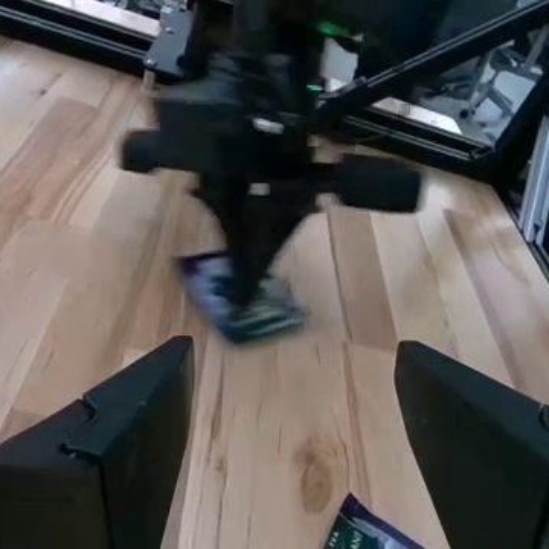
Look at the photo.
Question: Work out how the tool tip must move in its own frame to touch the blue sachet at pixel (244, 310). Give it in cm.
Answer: 2.2 cm left, 7.3 cm down, 19.8 cm forward.

